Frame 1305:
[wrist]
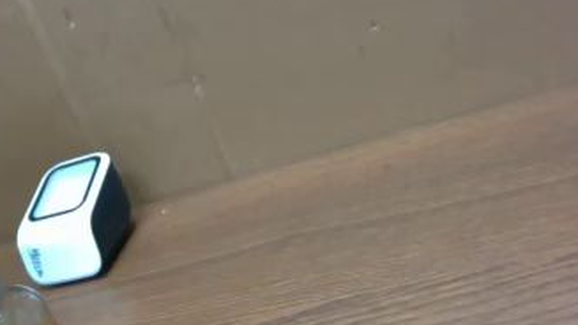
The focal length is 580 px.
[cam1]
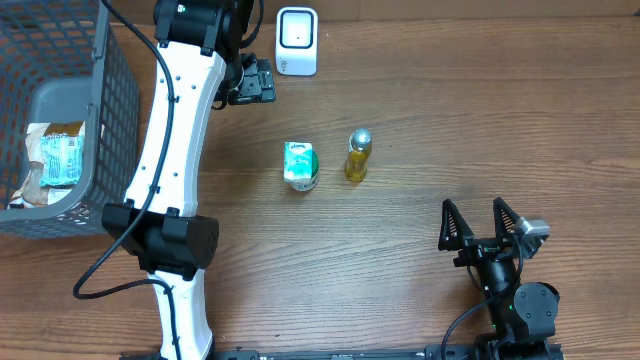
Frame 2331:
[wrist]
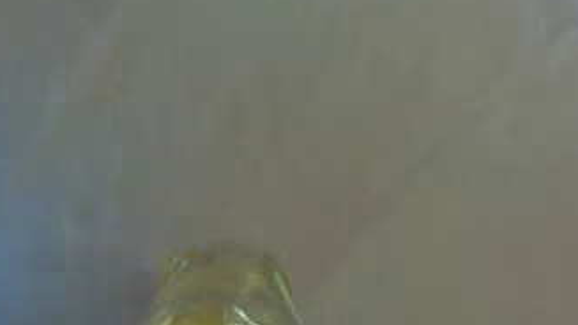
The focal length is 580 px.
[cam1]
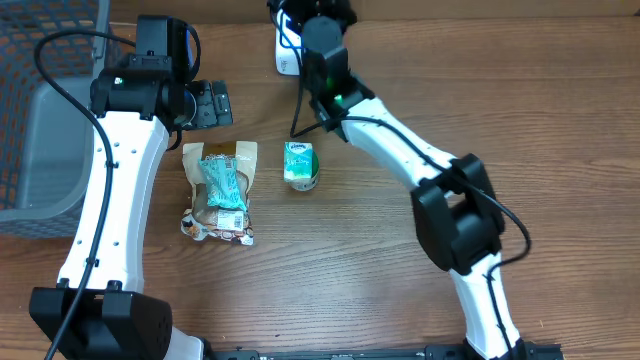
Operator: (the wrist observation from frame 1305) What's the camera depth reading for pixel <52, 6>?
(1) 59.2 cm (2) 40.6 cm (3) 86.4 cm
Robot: (1) 59.2 cm
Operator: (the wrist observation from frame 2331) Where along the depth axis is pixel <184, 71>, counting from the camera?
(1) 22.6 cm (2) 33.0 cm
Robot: (1) 22.6 cm
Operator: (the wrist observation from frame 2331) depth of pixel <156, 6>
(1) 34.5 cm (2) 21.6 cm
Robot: (2) 21.6 cm
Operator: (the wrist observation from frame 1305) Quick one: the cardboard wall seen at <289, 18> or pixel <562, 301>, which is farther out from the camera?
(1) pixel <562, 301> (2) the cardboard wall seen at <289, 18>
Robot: (2) the cardboard wall seen at <289, 18>
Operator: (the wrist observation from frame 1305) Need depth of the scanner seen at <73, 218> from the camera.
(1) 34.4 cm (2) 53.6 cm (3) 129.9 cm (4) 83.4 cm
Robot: (2) 53.6 cm
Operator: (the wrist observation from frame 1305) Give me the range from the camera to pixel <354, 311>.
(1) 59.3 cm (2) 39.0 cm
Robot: (2) 39.0 cm
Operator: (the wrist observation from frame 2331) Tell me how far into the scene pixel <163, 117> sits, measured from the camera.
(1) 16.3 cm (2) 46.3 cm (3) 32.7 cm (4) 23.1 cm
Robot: (4) 23.1 cm
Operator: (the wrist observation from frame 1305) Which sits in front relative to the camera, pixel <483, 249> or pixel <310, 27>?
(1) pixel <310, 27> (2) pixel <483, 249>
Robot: (2) pixel <483, 249>
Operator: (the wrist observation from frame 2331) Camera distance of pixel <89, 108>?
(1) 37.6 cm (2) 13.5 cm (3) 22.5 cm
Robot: (3) 22.5 cm
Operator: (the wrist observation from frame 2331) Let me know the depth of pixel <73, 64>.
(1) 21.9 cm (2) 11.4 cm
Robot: (1) 21.9 cm
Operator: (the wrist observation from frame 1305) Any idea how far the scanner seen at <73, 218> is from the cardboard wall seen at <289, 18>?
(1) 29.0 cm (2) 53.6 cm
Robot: (1) 29.0 cm
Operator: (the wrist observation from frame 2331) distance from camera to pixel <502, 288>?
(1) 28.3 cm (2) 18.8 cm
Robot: (1) 28.3 cm
